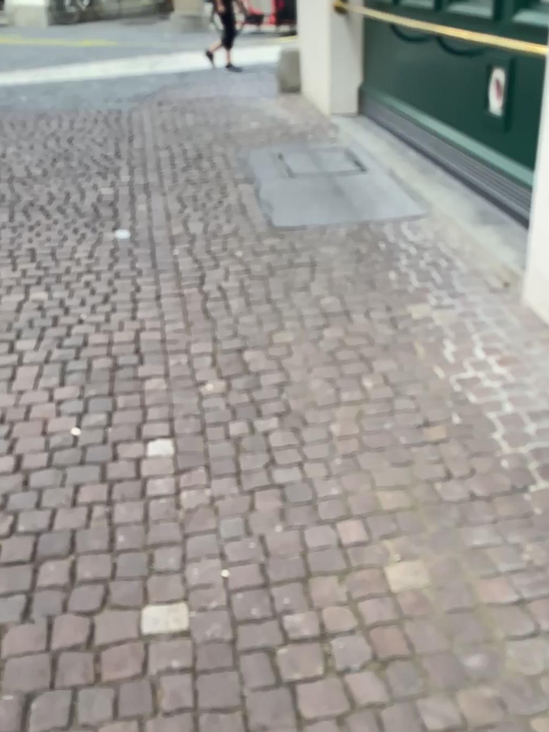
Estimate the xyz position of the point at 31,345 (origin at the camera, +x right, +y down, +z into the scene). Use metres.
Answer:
(-1.01, -0.09, 3.59)

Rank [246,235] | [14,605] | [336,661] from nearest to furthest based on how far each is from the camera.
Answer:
[336,661] → [14,605] → [246,235]

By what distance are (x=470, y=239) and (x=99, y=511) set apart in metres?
2.59

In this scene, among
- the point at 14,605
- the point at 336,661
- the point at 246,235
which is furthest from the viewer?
the point at 246,235

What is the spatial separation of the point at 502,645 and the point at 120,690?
2.84 ft

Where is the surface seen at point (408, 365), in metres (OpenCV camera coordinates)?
(0.51, 0.00, 3.22)

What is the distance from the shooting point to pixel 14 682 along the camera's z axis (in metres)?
1.97

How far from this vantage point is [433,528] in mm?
2361

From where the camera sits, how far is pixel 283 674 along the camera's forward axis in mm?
1946

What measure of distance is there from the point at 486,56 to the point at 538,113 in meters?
0.85

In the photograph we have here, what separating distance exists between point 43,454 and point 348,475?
1.00m

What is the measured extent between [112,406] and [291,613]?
1237mm

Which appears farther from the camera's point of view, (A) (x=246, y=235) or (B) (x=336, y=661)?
(A) (x=246, y=235)

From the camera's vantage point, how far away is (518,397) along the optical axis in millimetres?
2943

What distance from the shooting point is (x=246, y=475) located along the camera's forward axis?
2.66 meters

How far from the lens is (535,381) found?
9.96ft

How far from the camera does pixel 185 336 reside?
3577 millimetres

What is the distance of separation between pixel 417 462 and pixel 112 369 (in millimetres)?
1309

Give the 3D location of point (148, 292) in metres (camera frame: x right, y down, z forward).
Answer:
(-0.59, -0.35, 4.04)

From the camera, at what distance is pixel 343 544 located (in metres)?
2.33

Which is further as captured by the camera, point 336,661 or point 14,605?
point 14,605

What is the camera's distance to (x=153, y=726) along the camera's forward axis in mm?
1841
